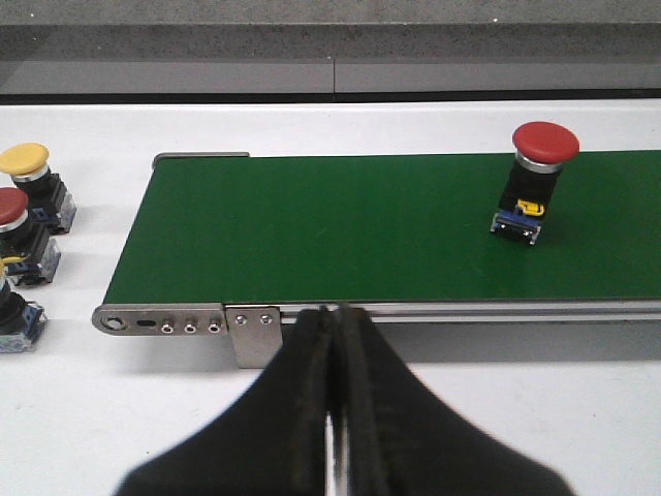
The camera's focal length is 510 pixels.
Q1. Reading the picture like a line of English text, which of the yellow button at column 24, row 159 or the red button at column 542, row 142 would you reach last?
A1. The red button.

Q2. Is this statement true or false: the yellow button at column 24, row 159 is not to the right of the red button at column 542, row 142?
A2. True.

